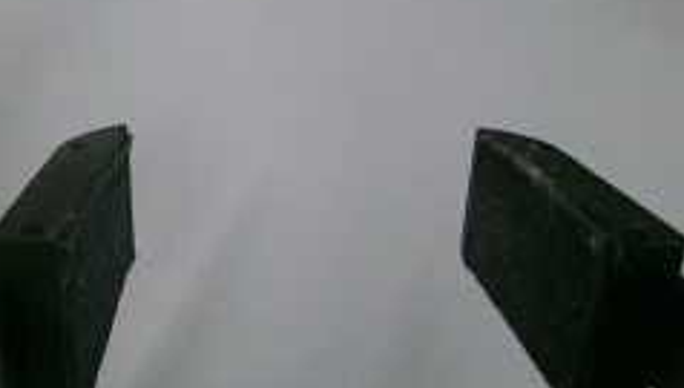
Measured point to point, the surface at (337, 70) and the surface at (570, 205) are 14.9 centimetres apart.
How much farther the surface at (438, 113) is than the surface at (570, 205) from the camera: 14.7 centimetres.
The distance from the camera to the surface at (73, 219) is 7.3 centimetres.
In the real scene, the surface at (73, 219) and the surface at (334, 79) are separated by 15.7 centimetres, point to point.
